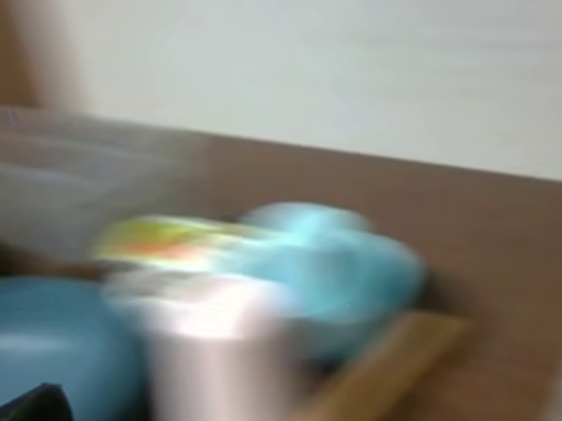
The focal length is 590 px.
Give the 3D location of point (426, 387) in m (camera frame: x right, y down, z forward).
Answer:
(0.091, 0.110, 0.358)

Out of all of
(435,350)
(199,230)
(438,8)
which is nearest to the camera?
(435,350)

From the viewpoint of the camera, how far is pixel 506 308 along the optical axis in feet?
1.369

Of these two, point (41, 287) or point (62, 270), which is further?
point (62, 270)

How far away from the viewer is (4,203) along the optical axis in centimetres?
58.5

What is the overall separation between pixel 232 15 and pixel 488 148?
1.257 feet

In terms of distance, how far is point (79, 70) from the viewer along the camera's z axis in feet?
3.515

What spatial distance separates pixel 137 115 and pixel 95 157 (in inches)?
13.48

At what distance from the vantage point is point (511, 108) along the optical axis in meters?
0.597

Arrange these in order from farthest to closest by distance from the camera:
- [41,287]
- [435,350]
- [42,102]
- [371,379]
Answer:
1. [42,102]
2. [41,287]
3. [435,350]
4. [371,379]

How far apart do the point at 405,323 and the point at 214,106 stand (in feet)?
1.849

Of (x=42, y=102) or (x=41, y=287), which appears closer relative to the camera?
(x=41, y=287)

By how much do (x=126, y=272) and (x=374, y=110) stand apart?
0.353 metres

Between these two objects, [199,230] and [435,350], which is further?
[199,230]

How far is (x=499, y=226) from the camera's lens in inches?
20.69

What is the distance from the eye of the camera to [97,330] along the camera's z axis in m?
0.429

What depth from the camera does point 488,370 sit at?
362 mm

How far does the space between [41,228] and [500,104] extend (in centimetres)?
46.8

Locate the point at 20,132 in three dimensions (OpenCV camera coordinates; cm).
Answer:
(-31.5, -9.6, 77.1)

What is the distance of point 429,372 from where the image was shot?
370 millimetres

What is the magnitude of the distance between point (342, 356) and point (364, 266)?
0.060m

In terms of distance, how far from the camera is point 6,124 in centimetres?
76.7

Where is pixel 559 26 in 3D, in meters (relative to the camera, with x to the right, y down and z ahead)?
(0.265, -0.176, 0.535)
